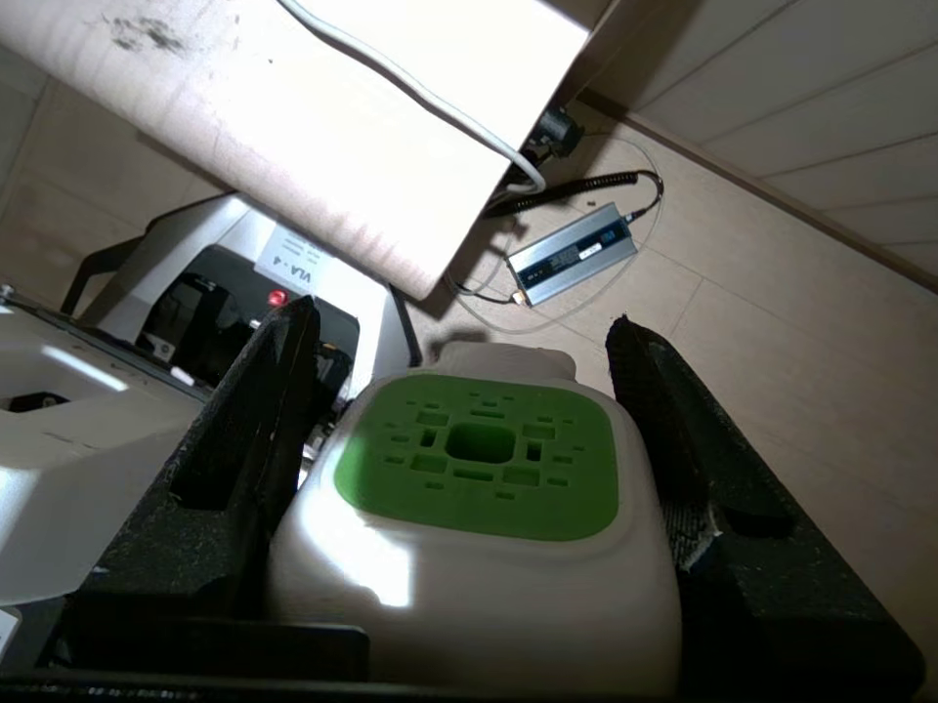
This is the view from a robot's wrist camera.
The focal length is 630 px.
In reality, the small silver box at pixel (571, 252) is 9.9 cm wide.
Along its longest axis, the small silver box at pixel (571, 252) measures 21.3 cm.
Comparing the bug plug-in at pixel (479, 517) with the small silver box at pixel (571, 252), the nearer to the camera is the bug plug-in.
